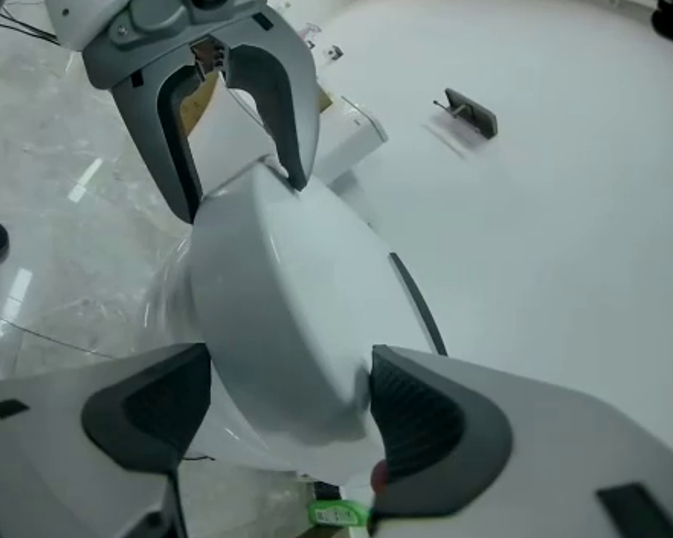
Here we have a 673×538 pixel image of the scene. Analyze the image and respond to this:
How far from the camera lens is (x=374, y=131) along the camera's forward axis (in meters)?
0.80

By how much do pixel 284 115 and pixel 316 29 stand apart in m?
1.26

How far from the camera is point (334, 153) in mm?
835

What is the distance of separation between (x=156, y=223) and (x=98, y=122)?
18.61 inches

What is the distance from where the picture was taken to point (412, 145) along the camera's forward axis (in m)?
0.95

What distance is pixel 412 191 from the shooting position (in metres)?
0.88

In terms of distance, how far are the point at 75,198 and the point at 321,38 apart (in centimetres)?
365.2

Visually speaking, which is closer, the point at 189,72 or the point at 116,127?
the point at 189,72

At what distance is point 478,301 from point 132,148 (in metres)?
1.26

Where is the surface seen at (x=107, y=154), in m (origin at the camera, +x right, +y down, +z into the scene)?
(-0.735, -0.356, 0.462)

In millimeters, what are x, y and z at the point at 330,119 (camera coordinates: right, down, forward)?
(-5, -662, 905)

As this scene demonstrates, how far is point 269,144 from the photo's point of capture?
72.0 centimetres

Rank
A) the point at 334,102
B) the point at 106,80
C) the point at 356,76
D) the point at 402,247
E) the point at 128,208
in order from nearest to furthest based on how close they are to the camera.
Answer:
the point at 106,80
the point at 128,208
the point at 402,247
the point at 334,102
the point at 356,76

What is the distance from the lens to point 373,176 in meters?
1.01

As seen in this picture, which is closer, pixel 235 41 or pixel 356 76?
pixel 235 41

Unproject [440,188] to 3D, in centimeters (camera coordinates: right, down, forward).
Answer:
(39.8, -28.9, 82.3)

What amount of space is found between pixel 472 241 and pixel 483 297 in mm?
180

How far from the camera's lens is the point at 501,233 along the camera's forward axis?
2.191 feet

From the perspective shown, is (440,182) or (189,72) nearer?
(189,72)

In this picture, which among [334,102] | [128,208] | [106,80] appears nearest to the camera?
[106,80]

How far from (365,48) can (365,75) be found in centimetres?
58.4

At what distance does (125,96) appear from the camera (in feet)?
0.20

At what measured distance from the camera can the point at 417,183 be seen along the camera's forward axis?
879mm
